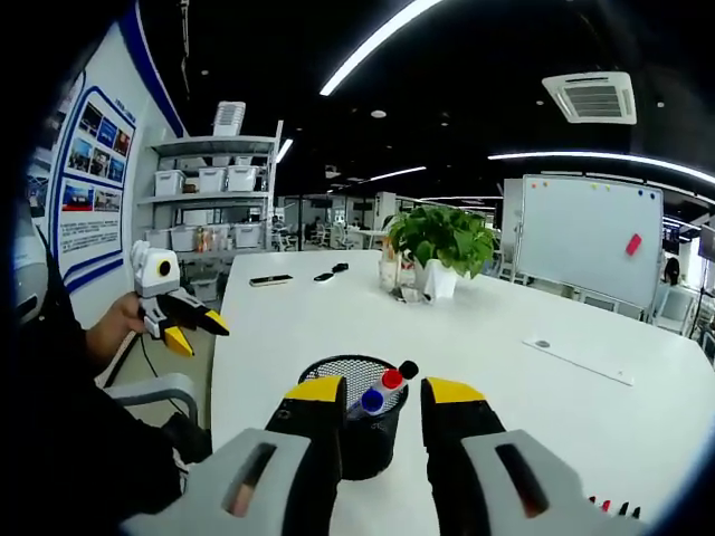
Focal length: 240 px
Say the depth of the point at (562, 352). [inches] Its depth is about 14.4 inches.
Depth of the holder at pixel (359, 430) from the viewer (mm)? 137 millimetres from the camera.
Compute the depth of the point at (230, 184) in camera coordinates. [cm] Depth: 181.0 centimetres.
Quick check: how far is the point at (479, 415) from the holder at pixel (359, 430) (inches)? Roughly 4.0 inches in a straight line.
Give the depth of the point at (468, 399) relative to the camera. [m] I'd estimate 0.080 metres.
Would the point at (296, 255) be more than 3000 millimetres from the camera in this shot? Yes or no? No.
